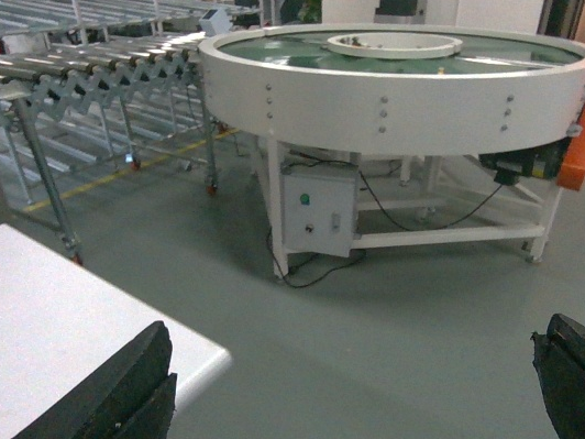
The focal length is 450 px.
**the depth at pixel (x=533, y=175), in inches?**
62.7 inches

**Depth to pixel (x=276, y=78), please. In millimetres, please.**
1404 millimetres

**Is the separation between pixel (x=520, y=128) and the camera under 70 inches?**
yes

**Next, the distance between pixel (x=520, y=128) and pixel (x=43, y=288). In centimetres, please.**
133.2 centimetres

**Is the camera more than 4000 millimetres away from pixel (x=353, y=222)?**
no

